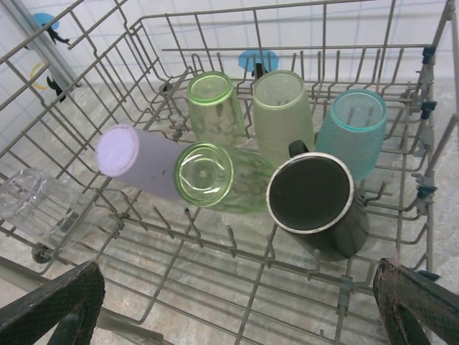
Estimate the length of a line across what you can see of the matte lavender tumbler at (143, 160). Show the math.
True size: about 6.6 cm
Edges: (133, 186), (154, 133)
Size in pixels = sqrt((154 - 133)^2 + (186 - 133)^2) = 57 px
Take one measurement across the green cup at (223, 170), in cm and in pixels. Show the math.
True size: about 5.9 cm
Edges: (217, 209), (228, 147)
Size in pixels = sqrt((228 - 217)^2 + (209 - 147)^2) = 63 px
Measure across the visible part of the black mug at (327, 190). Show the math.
True size: about 7.9 cm
Edges: (300, 241), (343, 163)
Size in pixels = sqrt((343 - 300)^2 + (241 - 163)^2) = 89 px
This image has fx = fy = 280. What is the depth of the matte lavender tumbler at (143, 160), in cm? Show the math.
Distance from the camera = focal length * true size / size in pixels = 280 * 6.6 / 57 = 32.4 cm
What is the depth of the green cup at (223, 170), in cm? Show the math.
Distance from the camera = focal length * true size / size in pixels = 280 * 5.9 / 63 = 26.2 cm
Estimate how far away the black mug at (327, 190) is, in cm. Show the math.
Distance from the camera = focal length * true size / size in pixels = 280 * 7.9 / 89 = 24.9 cm
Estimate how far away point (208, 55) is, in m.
0.607
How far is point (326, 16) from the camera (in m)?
0.485
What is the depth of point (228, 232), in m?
0.363
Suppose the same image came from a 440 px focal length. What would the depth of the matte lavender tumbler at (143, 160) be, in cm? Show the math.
Distance from the camera = focal length * true size / size in pixels = 440 * 6.6 / 57 = 50.9 cm
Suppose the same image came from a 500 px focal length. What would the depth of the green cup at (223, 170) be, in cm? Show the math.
Distance from the camera = focal length * true size / size in pixels = 500 * 5.9 / 63 = 46.8 cm
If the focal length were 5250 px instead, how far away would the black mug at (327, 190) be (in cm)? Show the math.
Distance from the camera = focal length * true size / size in pixels = 5250 * 7.9 / 89 = 466.0 cm
